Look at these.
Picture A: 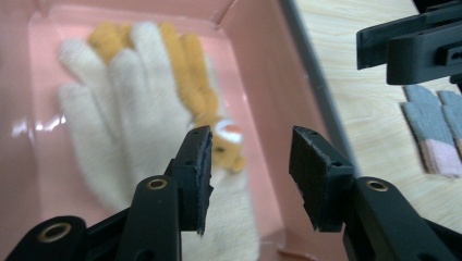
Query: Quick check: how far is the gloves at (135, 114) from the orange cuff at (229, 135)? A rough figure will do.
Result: 63 mm
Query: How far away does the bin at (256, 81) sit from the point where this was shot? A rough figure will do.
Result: 230 mm
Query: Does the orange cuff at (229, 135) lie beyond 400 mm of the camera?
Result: no
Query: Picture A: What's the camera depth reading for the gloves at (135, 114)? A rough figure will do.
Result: 151 mm
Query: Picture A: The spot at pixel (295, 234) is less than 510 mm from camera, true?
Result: yes
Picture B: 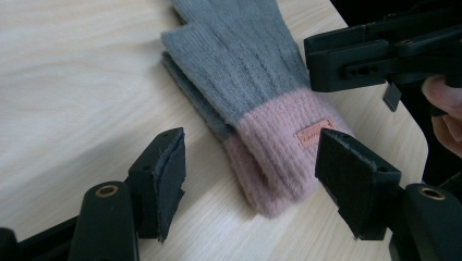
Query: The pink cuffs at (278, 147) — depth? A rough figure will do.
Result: 135 mm
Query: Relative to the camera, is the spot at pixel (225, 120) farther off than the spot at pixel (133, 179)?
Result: yes
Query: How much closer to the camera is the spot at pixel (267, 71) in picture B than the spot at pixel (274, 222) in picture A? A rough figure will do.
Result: 53 mm
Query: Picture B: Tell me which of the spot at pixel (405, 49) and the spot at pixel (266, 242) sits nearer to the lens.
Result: the spot at pixel (405, 49)
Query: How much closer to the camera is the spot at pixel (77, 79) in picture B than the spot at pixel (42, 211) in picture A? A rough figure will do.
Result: 32 mm
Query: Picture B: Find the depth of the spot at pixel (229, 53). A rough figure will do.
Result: 156 mm
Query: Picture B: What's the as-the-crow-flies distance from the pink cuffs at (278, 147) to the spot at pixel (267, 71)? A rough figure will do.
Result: 56 mm
